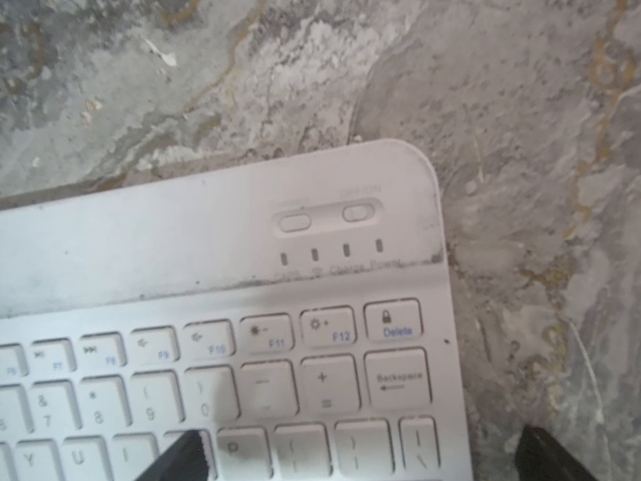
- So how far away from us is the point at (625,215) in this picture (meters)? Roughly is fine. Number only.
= 0.08
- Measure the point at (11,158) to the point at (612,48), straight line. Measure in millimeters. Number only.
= 162
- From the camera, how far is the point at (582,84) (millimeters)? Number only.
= 78
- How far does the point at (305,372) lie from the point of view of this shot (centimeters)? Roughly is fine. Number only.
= 10
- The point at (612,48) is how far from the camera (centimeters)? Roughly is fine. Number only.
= 8
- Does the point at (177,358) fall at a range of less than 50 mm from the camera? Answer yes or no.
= no
